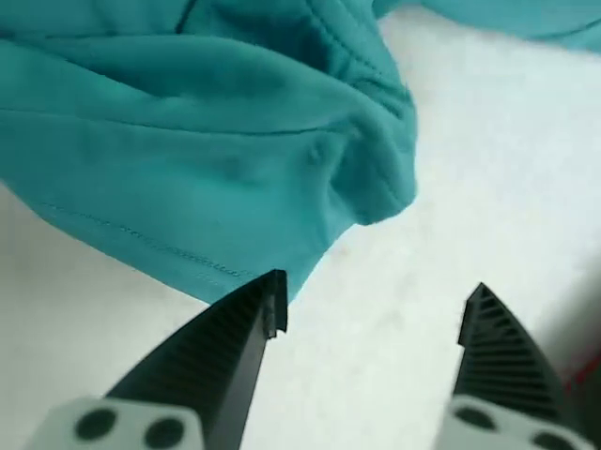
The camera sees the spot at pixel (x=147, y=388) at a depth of 8 centimeters.
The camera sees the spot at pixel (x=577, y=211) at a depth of 17 centimeters.
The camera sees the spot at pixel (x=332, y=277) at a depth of 18 centimeters.
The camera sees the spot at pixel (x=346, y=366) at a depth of 19 centimeters.
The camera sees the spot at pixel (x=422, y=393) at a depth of 20 centimeters.
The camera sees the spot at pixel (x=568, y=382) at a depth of 19 centimeters.
